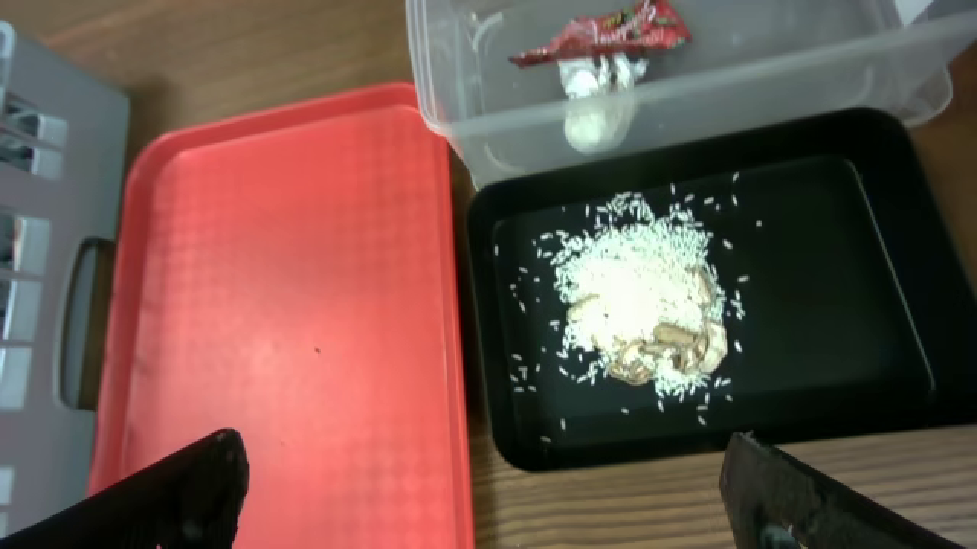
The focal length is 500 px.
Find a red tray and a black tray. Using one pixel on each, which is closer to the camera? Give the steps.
Red tray: at (283, 325), depth ~ 38.8 cm
Black tray: at (857, 363), depth ~ 29.7 cm
Compare the depths: 29.7 < 38.8
Answer: black tray
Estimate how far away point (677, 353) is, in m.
0.31
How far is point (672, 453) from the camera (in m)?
0.28
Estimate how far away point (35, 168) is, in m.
0.40
